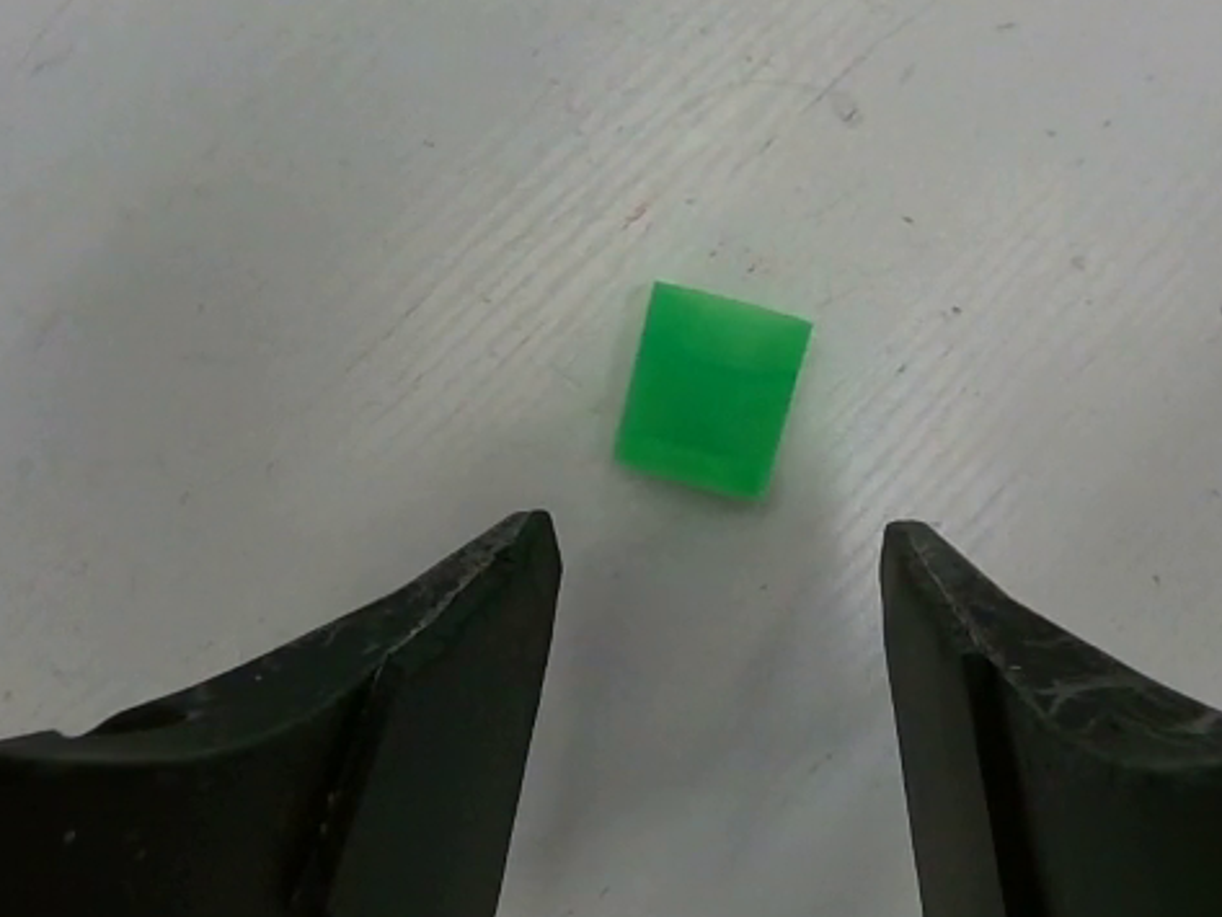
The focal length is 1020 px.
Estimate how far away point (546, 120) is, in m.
0.168
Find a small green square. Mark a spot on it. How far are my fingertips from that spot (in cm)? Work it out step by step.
Where the fingertips would meet: at (713, 543), depth: about 14.9 cm
Small green square: at (709, 399), depth: about 16.4 cm
Forward = object depth - fingertip depth = 16.4 - 14.9 = 1.5 cm
Right of the fingertips: about -0.1 cm
Down from the fingertips: about -2.1 cm
Distance = sqrt(forward^2 + right^2 + down^2) = sqrt(1.5^2 + (-0.1)^2 + (-2.1)^2) = 2.6 cm
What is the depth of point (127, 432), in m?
0.164
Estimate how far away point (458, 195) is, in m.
0.167
